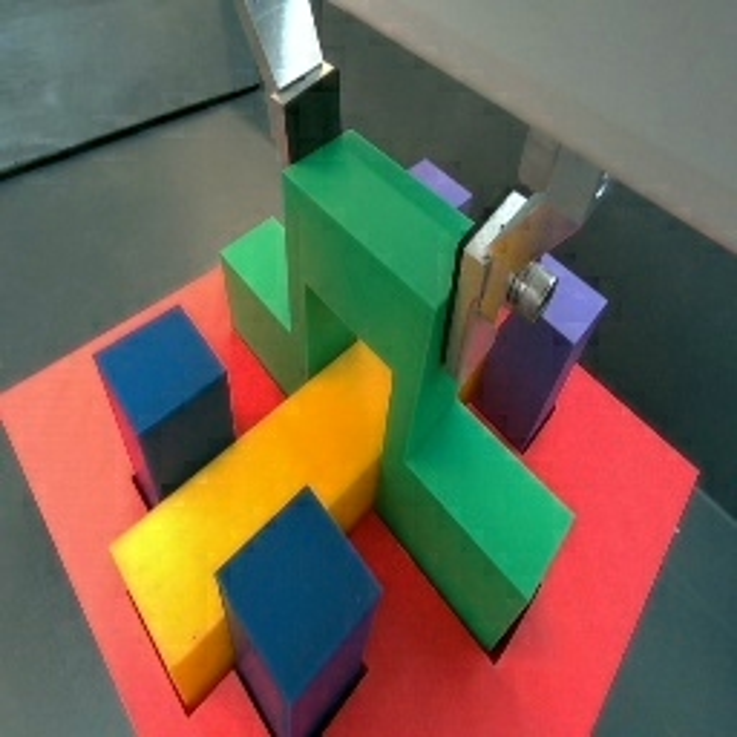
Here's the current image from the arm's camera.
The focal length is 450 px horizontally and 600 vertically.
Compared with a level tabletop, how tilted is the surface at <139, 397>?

approximately 2°

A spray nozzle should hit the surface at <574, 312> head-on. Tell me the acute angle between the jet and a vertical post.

approximately 1°

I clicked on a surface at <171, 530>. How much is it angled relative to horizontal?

approximately 1°

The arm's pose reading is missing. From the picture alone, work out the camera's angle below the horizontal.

approximately 48°

